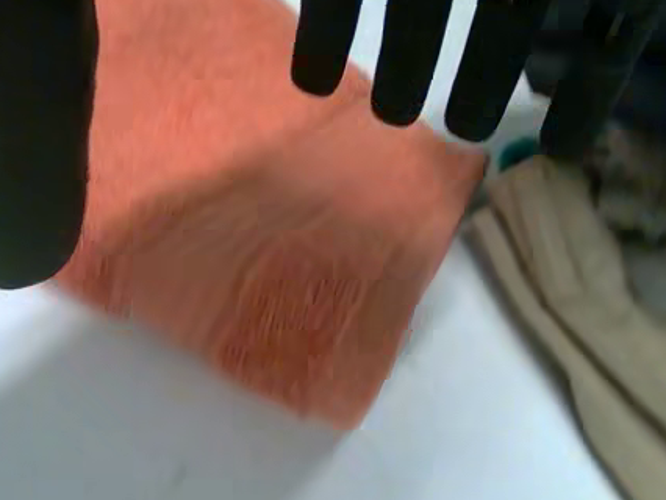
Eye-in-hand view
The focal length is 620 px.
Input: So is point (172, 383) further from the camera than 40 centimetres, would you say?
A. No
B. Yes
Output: A
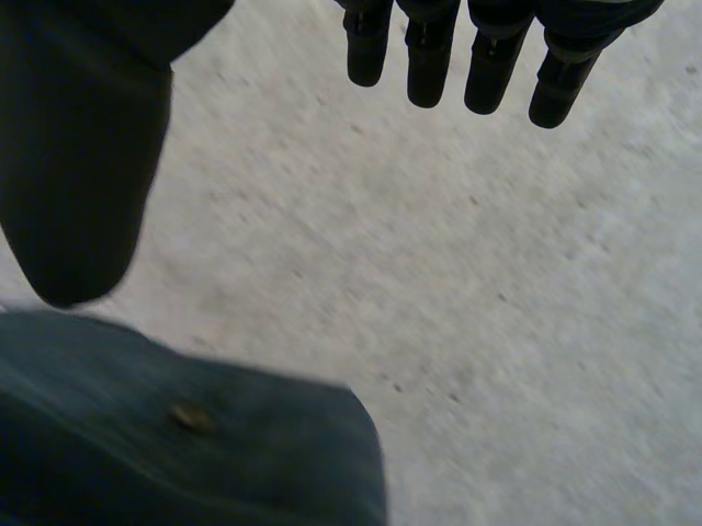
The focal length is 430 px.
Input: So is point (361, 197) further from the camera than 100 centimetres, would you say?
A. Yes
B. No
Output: B
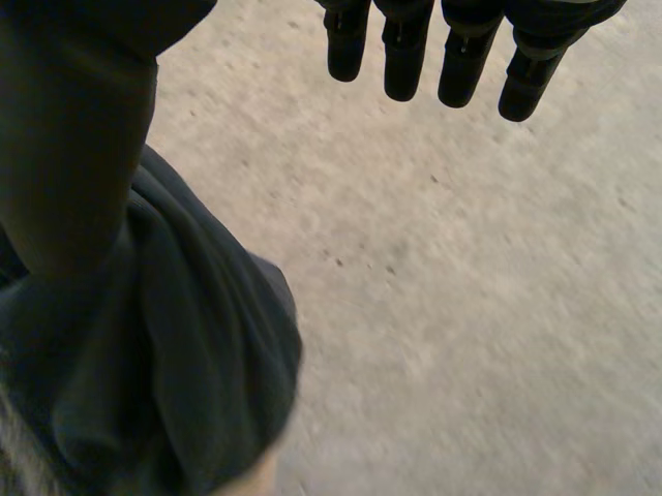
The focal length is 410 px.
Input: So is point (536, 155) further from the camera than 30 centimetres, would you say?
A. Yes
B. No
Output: A
